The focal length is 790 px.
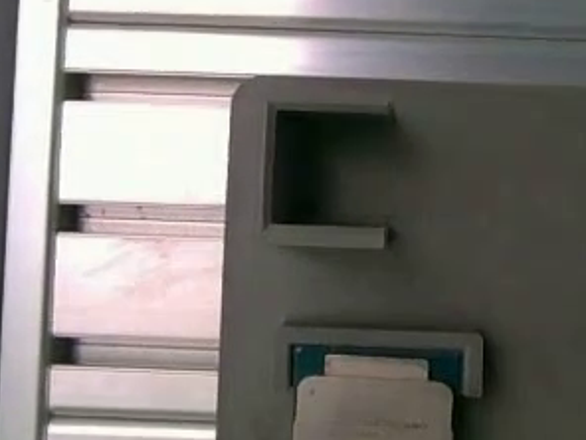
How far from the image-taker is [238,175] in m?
0.235

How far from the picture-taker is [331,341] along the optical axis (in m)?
0.221

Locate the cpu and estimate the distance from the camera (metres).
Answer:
(361, 429), 0.217 metres

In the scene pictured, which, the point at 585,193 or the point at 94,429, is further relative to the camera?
the point at 94,429

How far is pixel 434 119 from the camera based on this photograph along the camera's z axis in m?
0.227

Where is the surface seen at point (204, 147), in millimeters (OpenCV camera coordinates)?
(-26, -22, 243)

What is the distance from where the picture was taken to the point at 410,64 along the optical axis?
23.4 centimetres

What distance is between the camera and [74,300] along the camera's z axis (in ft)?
0.818

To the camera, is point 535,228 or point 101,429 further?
point 101,429

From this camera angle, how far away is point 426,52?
0.234m

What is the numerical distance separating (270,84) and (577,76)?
9.3 centimetres

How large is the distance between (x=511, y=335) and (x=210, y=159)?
4.08 inches

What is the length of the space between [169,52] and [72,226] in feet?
0.200

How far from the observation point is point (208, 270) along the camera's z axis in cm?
24.3

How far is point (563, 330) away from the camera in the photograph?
0.732ft

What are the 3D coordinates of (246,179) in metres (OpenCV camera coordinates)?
(-0.013, -0.012, 0.235)

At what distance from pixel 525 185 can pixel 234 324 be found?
9.4 cm
